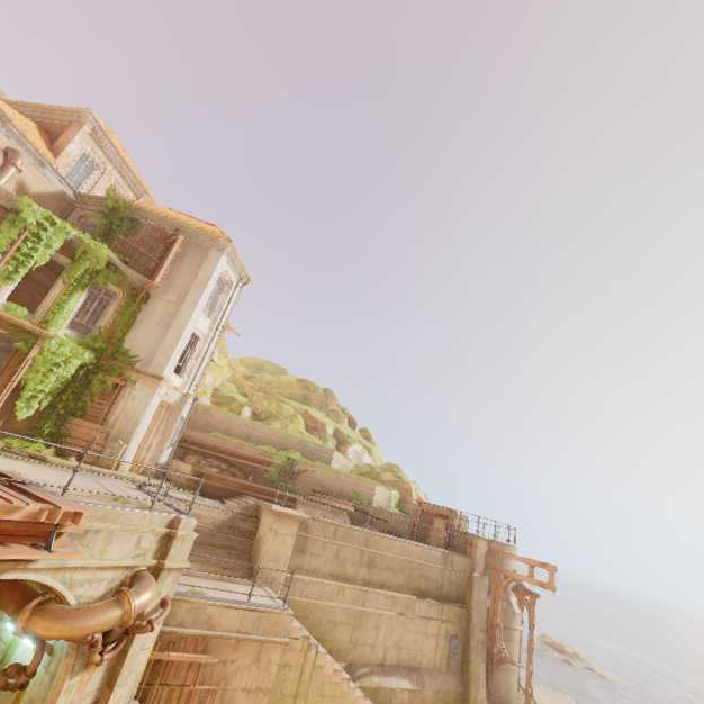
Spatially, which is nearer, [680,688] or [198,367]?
[198,367]

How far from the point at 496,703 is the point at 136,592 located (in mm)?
18130

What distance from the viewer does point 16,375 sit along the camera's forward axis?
47.7ft

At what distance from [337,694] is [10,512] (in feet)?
35.4

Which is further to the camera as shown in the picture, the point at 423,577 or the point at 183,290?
the point at 183,290

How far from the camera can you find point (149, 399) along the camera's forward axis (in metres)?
17.0

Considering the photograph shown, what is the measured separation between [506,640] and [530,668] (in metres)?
1.64

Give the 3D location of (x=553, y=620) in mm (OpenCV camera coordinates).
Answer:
(37744, 50252, 67258)

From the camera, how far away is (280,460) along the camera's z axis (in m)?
22.1

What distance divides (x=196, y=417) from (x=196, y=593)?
13515 mm

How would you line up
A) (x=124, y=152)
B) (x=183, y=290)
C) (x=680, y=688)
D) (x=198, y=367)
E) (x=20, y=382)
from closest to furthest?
(x=20, y=382)
(x=183, y=290)
(x=198, y=367)
(x=124, y=152)
(x=680, y=688)

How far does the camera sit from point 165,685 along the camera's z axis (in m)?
8.88

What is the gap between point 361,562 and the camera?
50.3ft

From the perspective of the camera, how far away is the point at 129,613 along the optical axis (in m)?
7.25

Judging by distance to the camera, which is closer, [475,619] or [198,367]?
[475,619]

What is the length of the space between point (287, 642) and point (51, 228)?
59.5 feet

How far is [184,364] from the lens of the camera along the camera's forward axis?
20.1 m

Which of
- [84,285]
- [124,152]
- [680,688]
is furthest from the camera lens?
[680,688]

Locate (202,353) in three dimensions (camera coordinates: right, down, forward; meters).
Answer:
(-8.64, 0.12, 20.86)

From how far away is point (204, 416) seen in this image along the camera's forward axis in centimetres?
2240

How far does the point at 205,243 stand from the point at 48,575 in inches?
681

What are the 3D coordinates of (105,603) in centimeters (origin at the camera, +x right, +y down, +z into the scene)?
(-490, 500, 714)

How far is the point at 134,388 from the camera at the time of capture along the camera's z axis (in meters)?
16.9
